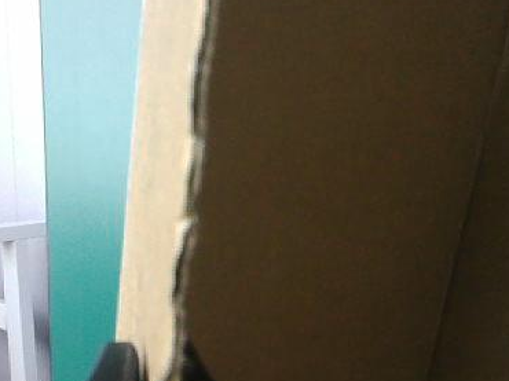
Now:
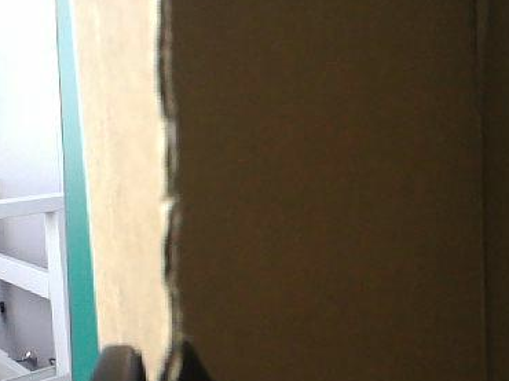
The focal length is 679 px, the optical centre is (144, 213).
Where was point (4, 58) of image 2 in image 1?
out of view
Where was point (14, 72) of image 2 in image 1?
out of view
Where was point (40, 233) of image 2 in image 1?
out of view
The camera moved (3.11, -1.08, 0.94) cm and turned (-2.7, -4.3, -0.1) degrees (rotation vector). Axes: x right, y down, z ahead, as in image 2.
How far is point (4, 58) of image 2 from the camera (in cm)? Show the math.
In image 1: out of view, so can't triangulate
Estimated depth ≈ 282.1 cm
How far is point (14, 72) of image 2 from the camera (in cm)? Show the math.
In image 1: out of view, so can't triangulate
Estimated depth ≈ 276.0 cm
